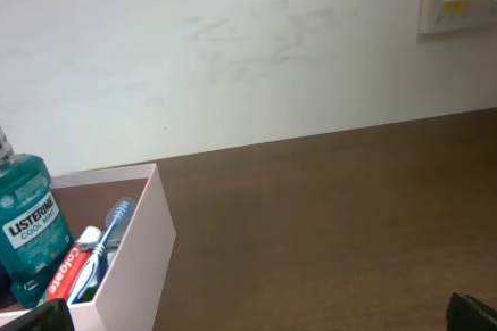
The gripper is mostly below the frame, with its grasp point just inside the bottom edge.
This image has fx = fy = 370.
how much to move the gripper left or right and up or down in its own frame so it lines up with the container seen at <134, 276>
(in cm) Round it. left 9 cm, down 12 cm
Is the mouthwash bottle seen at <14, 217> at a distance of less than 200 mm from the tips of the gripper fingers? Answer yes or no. no
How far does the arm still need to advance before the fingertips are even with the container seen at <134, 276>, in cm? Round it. 16 cm
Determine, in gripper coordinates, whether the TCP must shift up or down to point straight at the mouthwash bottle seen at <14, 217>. down
